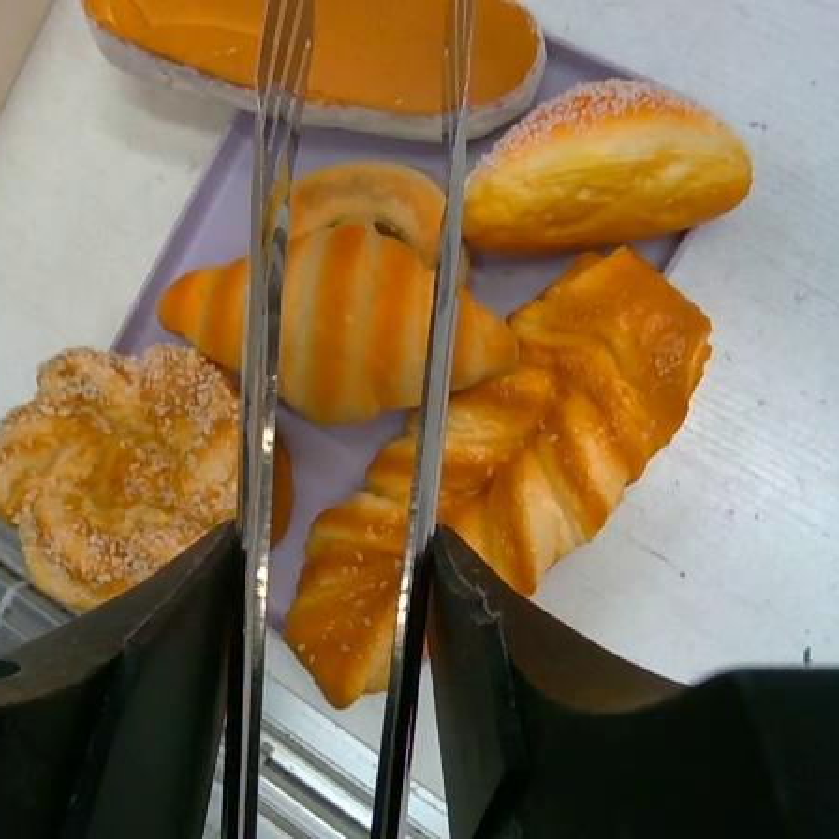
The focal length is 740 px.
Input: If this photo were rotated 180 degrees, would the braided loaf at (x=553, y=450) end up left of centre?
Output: yes
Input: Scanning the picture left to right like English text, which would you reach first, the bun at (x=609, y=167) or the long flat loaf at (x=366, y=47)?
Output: the long flat loaf
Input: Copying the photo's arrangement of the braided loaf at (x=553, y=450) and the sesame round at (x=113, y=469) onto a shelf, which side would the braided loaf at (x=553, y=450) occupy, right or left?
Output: right
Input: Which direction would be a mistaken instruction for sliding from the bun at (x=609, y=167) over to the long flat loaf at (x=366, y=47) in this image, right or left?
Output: right
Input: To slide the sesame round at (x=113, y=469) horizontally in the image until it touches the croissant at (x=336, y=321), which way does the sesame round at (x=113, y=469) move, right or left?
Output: right
